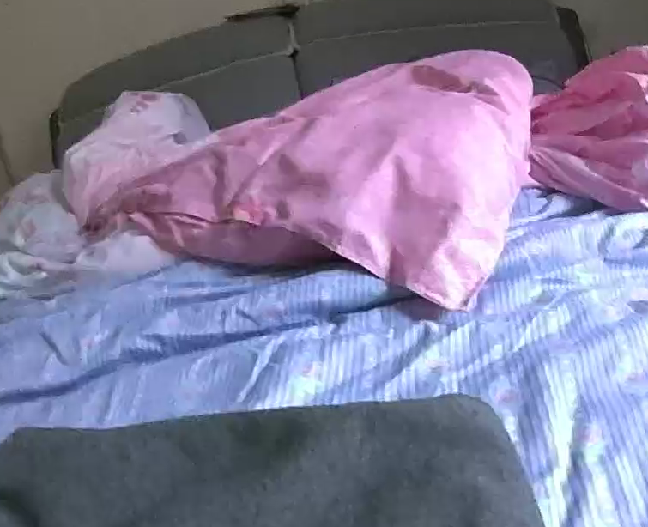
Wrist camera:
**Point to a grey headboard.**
(x=342, y=43)

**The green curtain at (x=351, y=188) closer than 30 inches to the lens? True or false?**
No green curtain in this image

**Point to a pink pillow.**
(x=359, y=172)

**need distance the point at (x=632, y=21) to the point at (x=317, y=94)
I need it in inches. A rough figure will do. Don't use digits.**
Sixty-six inches

